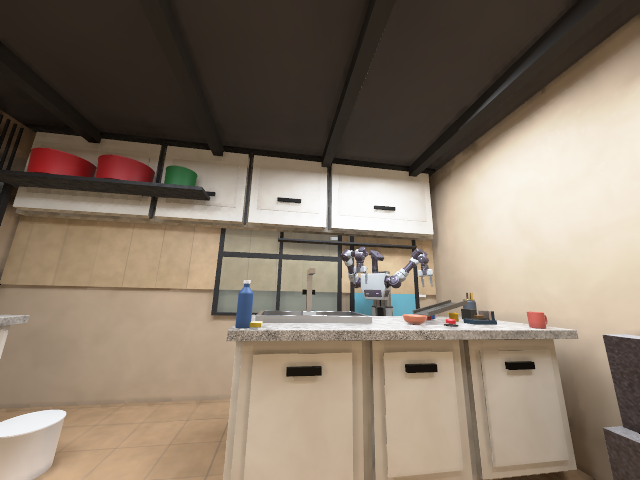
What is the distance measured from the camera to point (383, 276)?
7.662 ft

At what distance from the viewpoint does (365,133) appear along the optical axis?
2392 mm

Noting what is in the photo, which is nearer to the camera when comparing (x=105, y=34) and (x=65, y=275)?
(x=105, y=34)

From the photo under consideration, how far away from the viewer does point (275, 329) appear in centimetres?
118.9

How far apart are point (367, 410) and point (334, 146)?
2176mm

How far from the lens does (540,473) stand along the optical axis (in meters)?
1.334

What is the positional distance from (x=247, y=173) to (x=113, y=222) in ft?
4.819

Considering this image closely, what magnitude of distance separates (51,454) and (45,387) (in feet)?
3.839

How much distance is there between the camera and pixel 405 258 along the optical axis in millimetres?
2950

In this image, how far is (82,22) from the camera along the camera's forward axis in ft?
4.770

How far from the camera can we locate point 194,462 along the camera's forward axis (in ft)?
4.837

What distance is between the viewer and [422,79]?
178.4cm

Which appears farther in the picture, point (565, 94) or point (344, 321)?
point (565, 94)

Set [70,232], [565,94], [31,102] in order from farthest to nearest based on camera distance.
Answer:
[70,232]
[31,102]
[565,94]

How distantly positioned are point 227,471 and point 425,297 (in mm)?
2510

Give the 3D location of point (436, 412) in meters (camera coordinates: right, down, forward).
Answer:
(0.631, 0.935, 1.299)

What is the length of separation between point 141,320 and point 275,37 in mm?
2705

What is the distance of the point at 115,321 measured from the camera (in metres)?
2.348

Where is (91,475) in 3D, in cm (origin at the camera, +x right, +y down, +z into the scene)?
(-128.9, 132.9, 135.3)

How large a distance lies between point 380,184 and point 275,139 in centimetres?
130.2

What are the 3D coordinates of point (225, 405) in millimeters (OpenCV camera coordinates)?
(-877, 1536, 2226)

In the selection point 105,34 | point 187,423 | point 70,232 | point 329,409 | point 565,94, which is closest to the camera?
point 329,409

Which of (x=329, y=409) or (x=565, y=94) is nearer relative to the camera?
(x=329, y=409)
